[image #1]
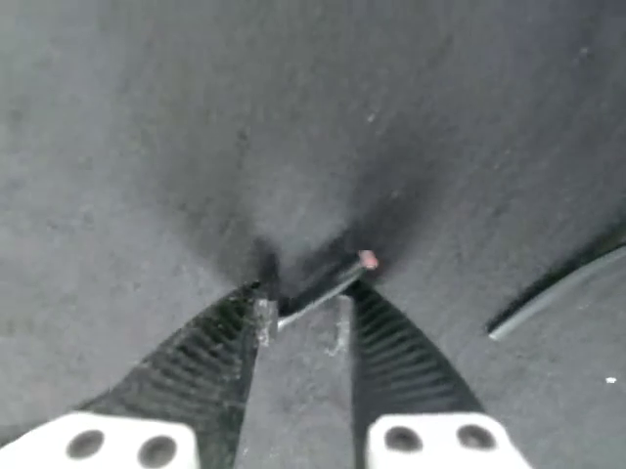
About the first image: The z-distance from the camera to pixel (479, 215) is 0.105 meters.
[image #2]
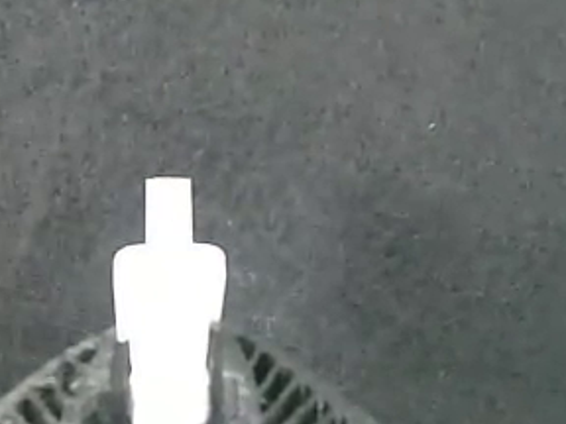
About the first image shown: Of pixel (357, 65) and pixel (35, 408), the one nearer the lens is pixel (357, 65).
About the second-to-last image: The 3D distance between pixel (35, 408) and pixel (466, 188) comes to 0.148 meters.
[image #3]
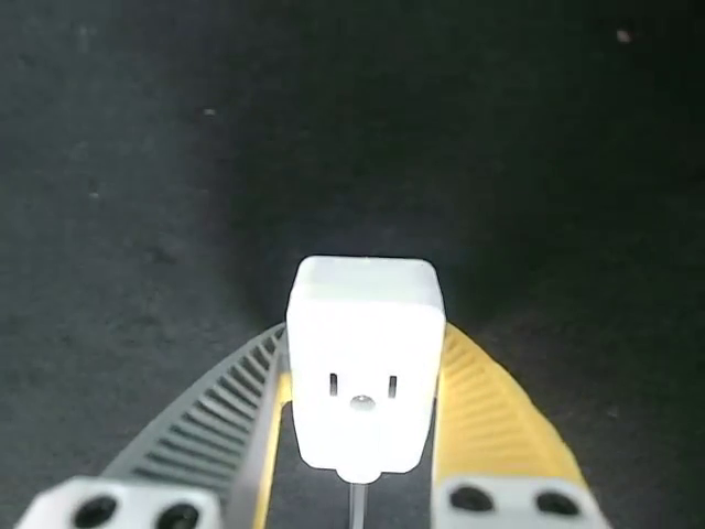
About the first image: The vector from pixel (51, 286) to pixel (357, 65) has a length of 0.095 meters.
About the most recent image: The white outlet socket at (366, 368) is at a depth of 0.111 meters.
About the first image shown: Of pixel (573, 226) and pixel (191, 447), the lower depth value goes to pixel (191, 447).
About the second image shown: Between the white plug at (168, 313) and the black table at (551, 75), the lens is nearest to the white plug.
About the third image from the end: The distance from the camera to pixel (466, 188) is 0.101 meters.
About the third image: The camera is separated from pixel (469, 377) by 0.106 meters.
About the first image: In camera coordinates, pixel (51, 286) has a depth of 0.116 meters.
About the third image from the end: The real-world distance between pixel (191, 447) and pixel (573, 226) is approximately 0.096 meters.
